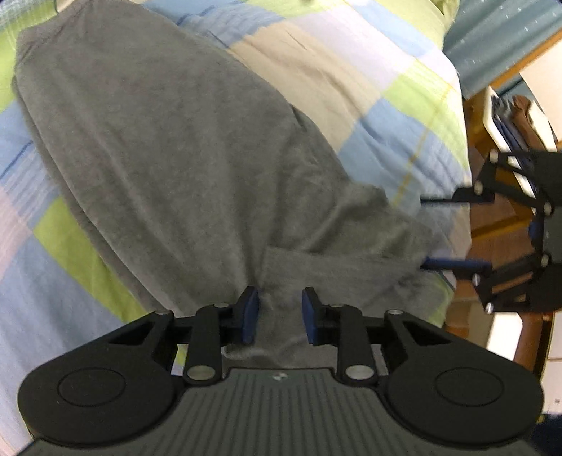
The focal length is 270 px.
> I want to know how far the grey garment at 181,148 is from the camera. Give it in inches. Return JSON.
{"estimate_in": 7.2}
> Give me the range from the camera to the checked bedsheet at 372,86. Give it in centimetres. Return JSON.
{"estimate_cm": 27.8}
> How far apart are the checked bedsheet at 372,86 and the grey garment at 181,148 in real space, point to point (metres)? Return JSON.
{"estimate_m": 0.233}
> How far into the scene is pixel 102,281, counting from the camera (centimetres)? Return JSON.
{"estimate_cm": 14.6}
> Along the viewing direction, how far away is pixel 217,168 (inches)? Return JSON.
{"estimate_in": 7.4}
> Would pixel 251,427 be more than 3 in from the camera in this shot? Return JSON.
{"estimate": false}
